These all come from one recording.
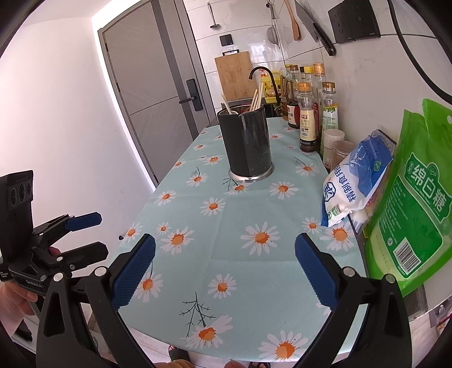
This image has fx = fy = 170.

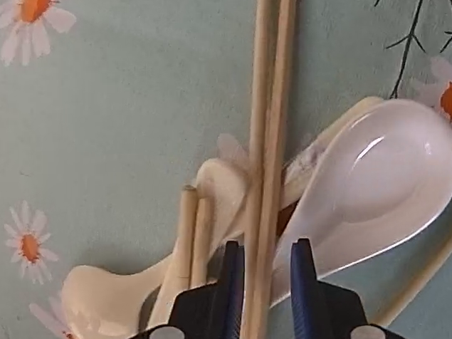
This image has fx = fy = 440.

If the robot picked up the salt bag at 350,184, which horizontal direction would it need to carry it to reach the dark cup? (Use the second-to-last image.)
left

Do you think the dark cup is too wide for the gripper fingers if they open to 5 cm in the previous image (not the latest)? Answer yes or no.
yes

